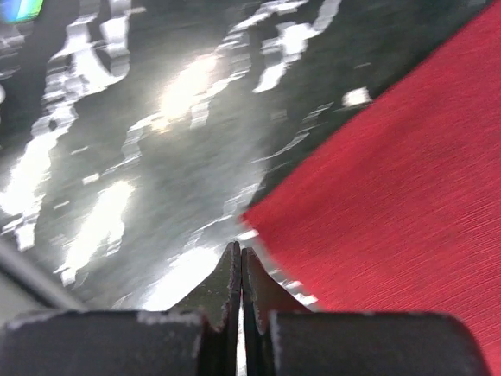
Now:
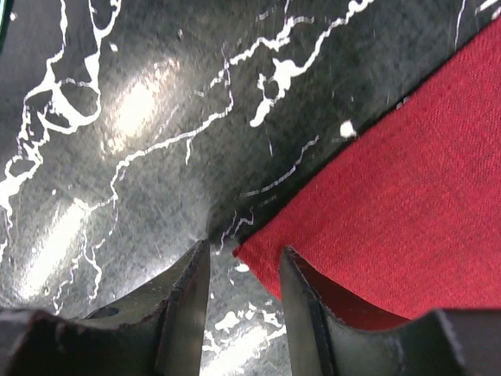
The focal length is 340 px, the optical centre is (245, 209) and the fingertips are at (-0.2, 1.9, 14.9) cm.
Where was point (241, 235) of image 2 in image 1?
[253, 199]
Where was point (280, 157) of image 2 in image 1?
[293, 122]
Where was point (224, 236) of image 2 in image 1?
[236, 200]
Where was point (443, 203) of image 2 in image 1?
[458, 178]
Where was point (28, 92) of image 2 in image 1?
[51, 57]
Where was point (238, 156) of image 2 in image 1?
[252, 120]
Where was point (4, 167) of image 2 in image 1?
[31, 127]
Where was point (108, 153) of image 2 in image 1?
[128, 113]
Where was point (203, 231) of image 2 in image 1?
[217, 193]
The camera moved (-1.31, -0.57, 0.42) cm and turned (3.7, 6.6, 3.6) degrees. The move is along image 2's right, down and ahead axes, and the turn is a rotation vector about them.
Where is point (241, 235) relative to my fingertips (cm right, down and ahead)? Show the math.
In image 1: (253, 199)
Lens distortion: small
With the camera's turn undone = (253, 199) rotated by (-3.7, -6.6, -3.6) degrees = (214, 222)
Disparity in x = 214 - 241 = -27 px
Pixels from centre = 214 - 245 = -31 px
Depth = (focal length × move right - pixels from centre × move ahead) / disparity = (340 × (-1.31) - (-31) × 0.42) / (-27) = (-445.4 - (-13.02)) / (-27) = -432.38 / (-27) = 16.0 cm
Right of the camera = (x - centre x) × depth / focal length = (241 - 245) × 16.0 / 340 = -0.2 cm
Down from the camera = (y - centre y) × depth / focal length = (235 - 209) × 16.0 / 340 = 1.2 cm
Offset = (right, down, depth) - fingertips = (-0.2, 1.2, 16.0) - (-0.2, 1.9, 14.9) = (0.0, -0.7, 1.1) cm
Would the fingertips close on that exact spot? maybe
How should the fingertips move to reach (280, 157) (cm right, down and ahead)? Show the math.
In image 1: (293, 122)
Lens distortion: small
With the camera's turn undone = (293, 122) rotated by (-3.7, -6.6, -3.6) degrees = (248, 144)
Disparity in x = 248 - 280 = -32 px
Pixels from centre = 248 - 245 = 3 px
Depth = (focal length × move right - pixels from centre × move ahead) / disparity = (340 × (-1.31) - 3 × 0.42) / (-32) = (-445.4 - 1.26) / (-32) = -446.66 / (-32) = 14.0 cm
Right of the camera = (x - centre x) × depth / focal length = (280 - 245) × 14.0 / 340 = 1.4 cm
Down from the camera = (y - centre y) × depth / focal length = (157 - 209) × 14.0 / 340 = -2.1 cm
Offset = (right, down, depth) - fingertips = (1.4, -2.1, 14.0) - (-0.2, 1.9, 14.9) = (1.6, -4.0, -0.9) cm
Would the fingertips close on that exact spot? no
